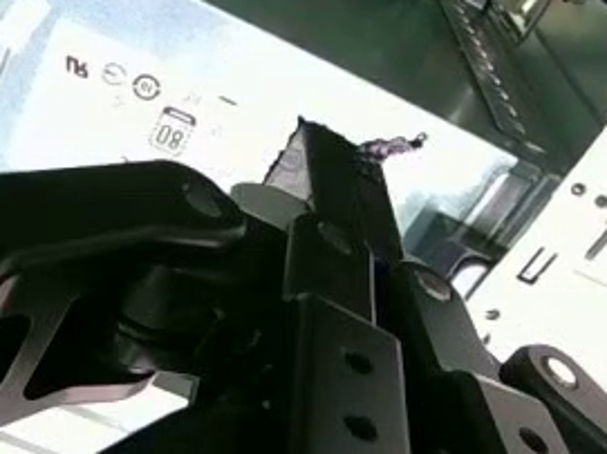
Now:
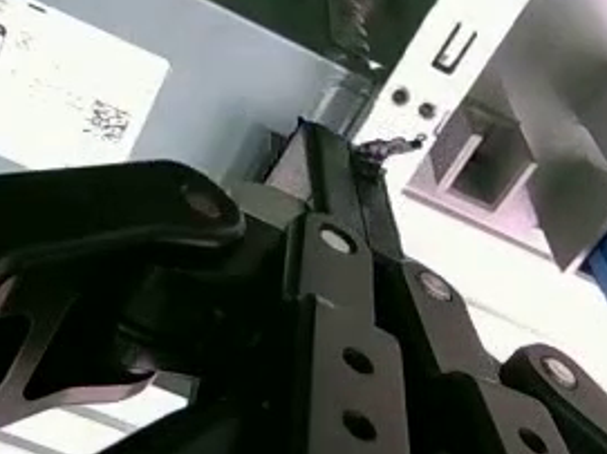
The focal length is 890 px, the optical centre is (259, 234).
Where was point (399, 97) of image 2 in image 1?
[577, 190]
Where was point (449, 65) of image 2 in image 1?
out of view
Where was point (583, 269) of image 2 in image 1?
out of view
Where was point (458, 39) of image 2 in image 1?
out of view
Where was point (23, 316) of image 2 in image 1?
on the gripper
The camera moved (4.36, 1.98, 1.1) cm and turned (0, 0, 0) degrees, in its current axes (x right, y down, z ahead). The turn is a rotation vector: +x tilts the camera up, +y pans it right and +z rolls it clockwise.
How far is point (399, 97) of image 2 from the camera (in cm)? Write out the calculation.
In image 1: (577, 190)
Lens distortion: small
Corrected for the turn = (577, 190) rotated by (0, 0, 0) degrees = (577, 190)
Parallax in x = 577 - 399 = 178 px
Pixels from centre = 577 - 259 = 318 px
Depth = (focal length * move right - pixels from centre * move ahead) / parallax = (890 * 4.36 - 318 * 1.1) / 178 = (3880.4 - 349.8) / 178 = 3530.6 / 178 = 19.8 cm
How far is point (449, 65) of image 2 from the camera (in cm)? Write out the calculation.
In image 1: out of view, so can't triangulate
Depth by eye ~ 19.3 cm
